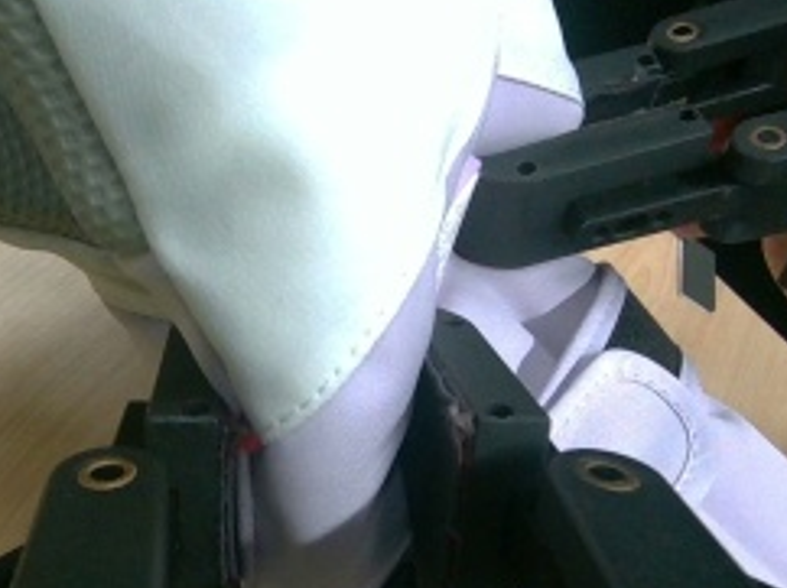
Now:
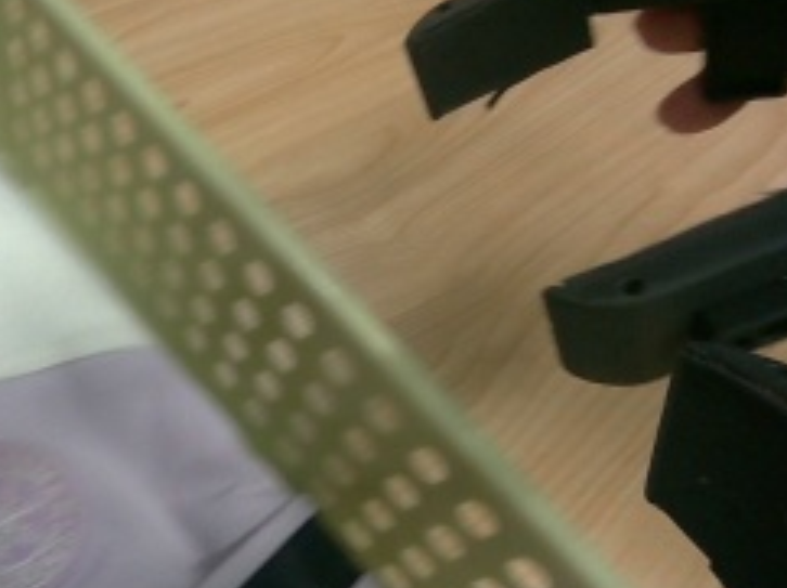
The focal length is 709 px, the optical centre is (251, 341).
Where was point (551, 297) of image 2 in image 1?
moved
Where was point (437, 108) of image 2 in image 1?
moved
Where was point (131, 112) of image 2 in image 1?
out of view
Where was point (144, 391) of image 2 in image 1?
out of view
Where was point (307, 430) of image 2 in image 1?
out of view
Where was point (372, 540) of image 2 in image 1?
out of view
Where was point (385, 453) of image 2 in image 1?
out of view
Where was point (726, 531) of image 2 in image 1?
on the gripper
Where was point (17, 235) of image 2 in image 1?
out of view
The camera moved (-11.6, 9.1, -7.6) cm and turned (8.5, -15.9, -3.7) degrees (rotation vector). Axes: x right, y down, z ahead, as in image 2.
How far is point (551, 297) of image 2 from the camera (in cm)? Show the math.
Same point in image 1: it moved, so can't triangulate
Depth by eye ≈ 10.7 cm
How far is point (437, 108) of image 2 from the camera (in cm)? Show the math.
Same point in image 1: it moved, so can't triangulate
Depth by eye ≈ 17.3 cm
